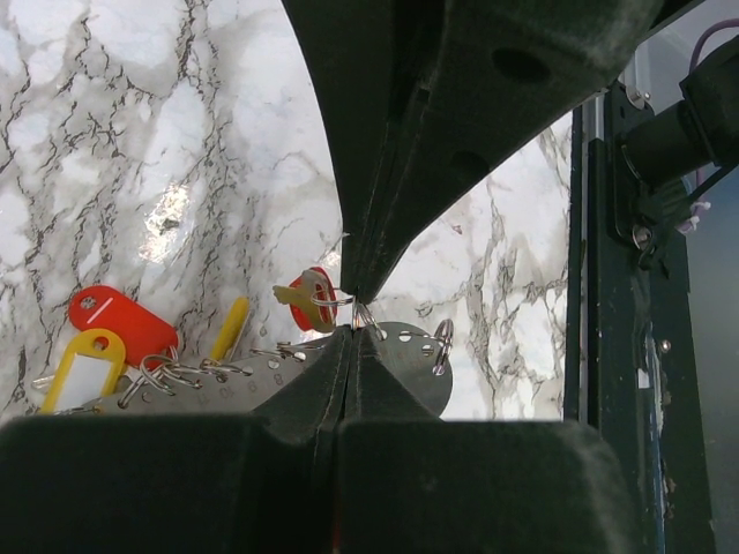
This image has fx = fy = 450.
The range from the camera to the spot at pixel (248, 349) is 223 mm.
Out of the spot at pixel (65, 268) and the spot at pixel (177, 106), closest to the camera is the spot at pixel (65, 268).
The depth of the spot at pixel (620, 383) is 350 mm.
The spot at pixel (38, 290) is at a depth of 189 mm.
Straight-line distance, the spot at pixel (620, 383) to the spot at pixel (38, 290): 379 mm.
